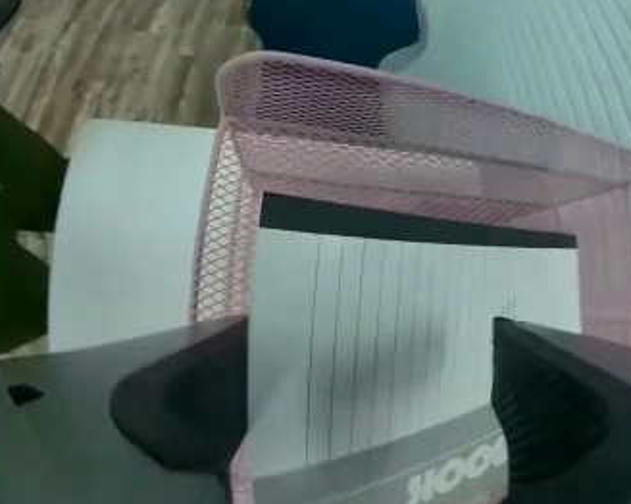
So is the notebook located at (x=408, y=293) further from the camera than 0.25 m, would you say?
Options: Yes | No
No
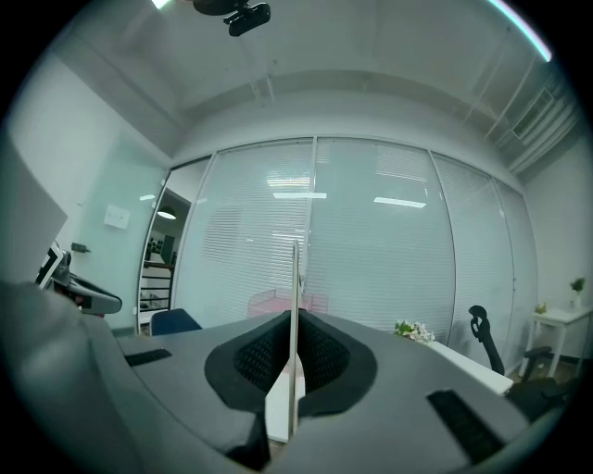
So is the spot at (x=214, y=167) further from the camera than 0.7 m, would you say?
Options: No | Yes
Yes
